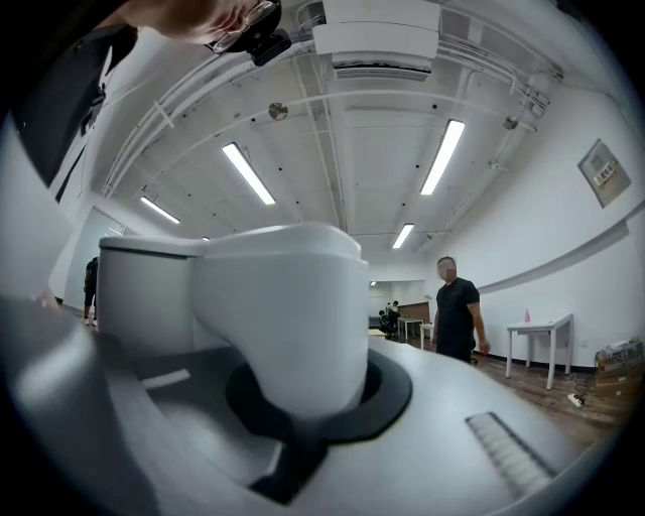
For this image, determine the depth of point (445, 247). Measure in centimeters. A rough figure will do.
336 cm
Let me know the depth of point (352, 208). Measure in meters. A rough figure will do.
3.24 m
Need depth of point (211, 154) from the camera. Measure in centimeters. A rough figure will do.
212 cm
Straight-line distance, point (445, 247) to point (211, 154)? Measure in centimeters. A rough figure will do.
564 cm
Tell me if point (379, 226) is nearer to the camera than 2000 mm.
No
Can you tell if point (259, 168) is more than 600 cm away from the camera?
No
